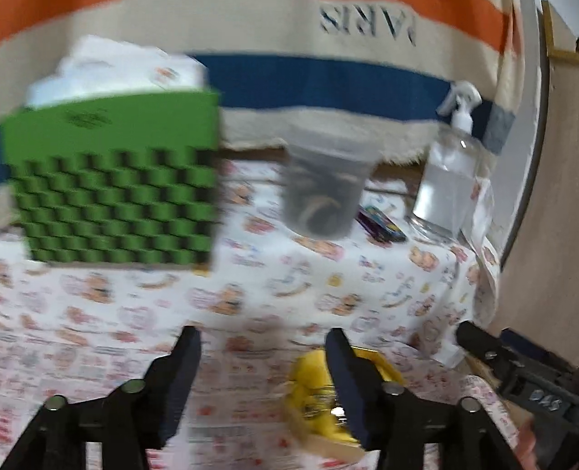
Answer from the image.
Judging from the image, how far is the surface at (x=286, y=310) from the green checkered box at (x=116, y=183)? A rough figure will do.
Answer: Around 20 centimetres
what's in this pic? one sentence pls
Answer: A black gripper is over a table with a patterned white cloth, with a green basket-like box, a translucent tub, a clear pump bottle and a yellow container on it.
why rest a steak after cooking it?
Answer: So it keeps more of its juices
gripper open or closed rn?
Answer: The gripper is open.
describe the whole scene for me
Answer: A table is covered with a white cloth printed with small brownish figures, and a striped cloth with lettering hangs behind it. A green box with dark patches, a translucent grey tub and a clear pump bottle stand toward the back, with a yellow container nearer the front. Black gripper fingers reach in from the bottom edge.
